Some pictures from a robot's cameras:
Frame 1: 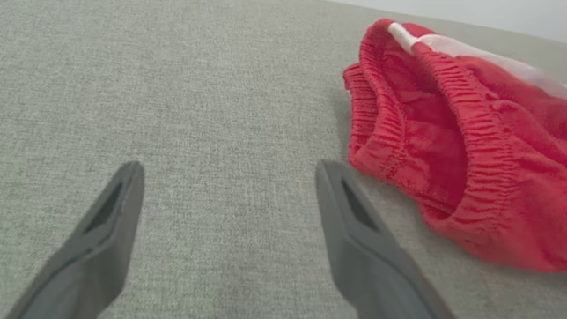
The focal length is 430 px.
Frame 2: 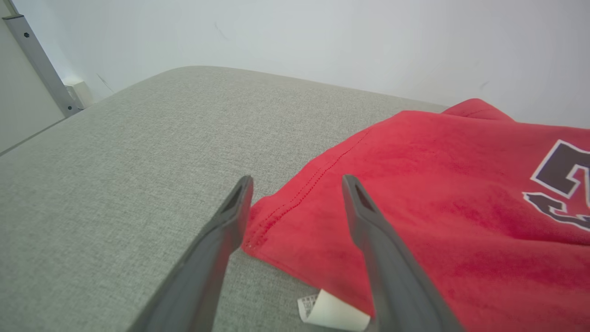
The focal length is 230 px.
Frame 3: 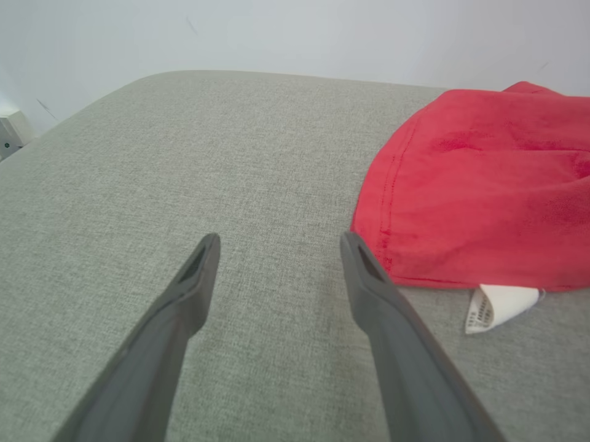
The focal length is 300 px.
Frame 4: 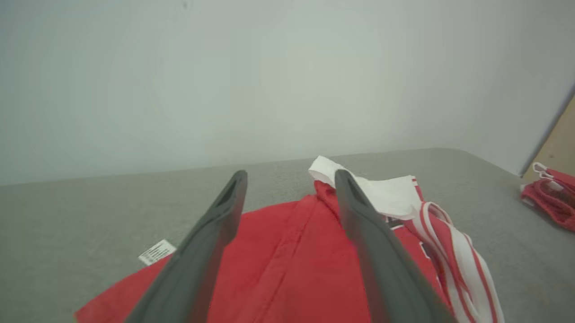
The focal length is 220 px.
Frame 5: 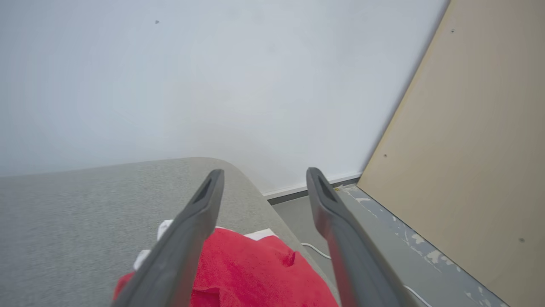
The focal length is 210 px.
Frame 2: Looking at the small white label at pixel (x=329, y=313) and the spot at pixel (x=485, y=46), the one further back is the spot at pixel (x=485, y=46).
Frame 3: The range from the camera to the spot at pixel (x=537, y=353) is 12.7 centimeters.
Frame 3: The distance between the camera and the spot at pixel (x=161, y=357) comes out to 6.3 centimeters.
